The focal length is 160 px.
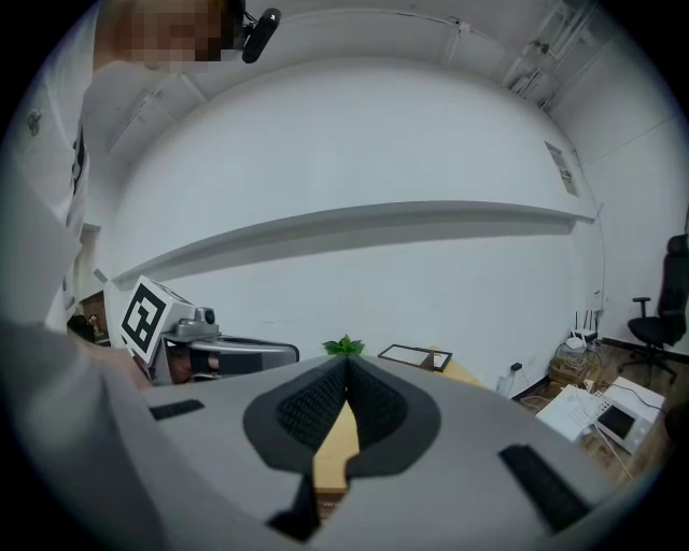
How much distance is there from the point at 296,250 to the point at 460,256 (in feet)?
3.089

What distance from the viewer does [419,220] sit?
2.787ft

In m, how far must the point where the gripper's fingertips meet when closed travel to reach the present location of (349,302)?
0.752

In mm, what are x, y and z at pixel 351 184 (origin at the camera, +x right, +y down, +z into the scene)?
(24, -421, 700)

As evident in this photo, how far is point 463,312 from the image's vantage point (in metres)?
0.820

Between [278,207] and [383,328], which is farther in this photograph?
[383,328]

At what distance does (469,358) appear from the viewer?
805 mm

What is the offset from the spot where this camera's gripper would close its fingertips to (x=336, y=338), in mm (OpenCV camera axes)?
(-47, 294, 740)

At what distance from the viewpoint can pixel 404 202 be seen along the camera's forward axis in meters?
0.701

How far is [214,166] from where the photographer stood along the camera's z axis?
29.21 inches

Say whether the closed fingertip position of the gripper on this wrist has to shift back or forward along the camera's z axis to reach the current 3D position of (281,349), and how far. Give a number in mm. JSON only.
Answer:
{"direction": "forward", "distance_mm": 47}

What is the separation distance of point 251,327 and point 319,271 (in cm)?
54.1

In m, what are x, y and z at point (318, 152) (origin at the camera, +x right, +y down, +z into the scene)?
(-0.145, -0.629, 0.713)

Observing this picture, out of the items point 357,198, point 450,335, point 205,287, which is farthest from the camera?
point 205,287

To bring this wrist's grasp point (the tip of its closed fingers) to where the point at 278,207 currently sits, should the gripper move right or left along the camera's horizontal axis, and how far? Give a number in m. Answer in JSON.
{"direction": "left", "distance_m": 0.320}

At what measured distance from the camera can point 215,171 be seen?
74.0cm

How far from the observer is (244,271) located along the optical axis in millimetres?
887

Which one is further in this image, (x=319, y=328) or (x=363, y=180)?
(x=319, y=328)

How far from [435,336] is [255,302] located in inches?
41.54

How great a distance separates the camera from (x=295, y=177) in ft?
2.341

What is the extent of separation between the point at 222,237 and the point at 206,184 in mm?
381

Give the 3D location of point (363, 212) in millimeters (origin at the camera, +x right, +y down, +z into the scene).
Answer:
(85, -310, 778)

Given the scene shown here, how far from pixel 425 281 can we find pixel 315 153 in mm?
894

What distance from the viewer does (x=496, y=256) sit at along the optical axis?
32.29 inches

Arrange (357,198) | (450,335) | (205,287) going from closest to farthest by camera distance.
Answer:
1. (357,198)
2. (450,335)
3. (205,287)

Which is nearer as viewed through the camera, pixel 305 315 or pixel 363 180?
pixel 363 180

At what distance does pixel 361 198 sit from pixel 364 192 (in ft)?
0.122
